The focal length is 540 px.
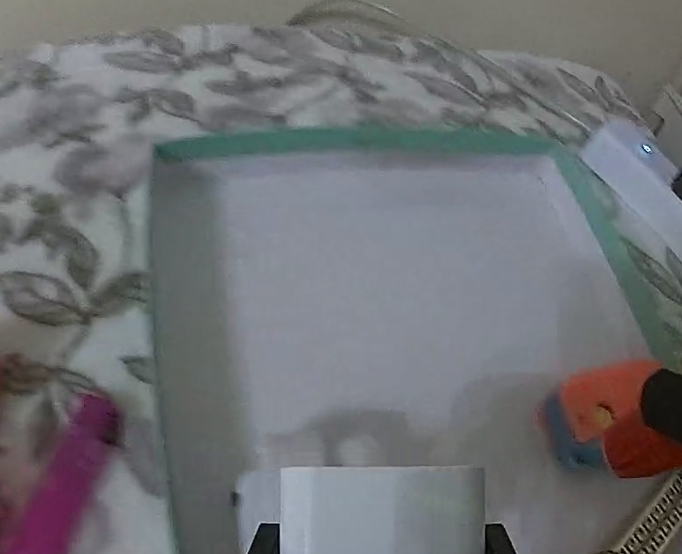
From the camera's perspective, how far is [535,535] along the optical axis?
0.193 m

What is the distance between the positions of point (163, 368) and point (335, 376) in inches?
2.84

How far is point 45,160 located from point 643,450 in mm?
324

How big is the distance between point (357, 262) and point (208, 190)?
0.282 ft

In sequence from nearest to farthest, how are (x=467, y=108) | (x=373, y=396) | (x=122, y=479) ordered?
(x=122, y=479) → (x=373, y=396) → (x=467, y=108)

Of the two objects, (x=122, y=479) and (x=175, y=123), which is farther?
(x=175, y=123)

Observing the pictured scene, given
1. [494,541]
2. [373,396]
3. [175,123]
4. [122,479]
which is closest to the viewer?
[494,541]

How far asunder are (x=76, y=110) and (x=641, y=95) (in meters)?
0.533

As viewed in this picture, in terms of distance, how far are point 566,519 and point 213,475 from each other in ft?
0.486

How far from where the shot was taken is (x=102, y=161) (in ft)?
0.927

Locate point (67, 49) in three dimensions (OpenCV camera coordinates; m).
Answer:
(-0.204, -0.183, 0.350)

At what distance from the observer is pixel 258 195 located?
0.276 meters

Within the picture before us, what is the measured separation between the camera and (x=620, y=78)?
1.613 ft

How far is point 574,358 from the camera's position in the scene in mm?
249

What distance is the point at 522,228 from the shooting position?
0.966 ft

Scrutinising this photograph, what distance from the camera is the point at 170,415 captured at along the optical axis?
202 millimetres

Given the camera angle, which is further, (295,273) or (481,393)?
(295,273)

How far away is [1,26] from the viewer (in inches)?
13.98

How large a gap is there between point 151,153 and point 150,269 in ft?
0.193

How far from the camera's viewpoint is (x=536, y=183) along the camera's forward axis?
1.055 ft

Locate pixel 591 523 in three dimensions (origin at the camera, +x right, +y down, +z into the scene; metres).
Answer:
(0.109, 0.103, 0.199)

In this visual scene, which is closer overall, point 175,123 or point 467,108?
point 175,123

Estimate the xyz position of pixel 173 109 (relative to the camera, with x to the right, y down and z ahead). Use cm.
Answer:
(-10.2, -10.7, 31.5)
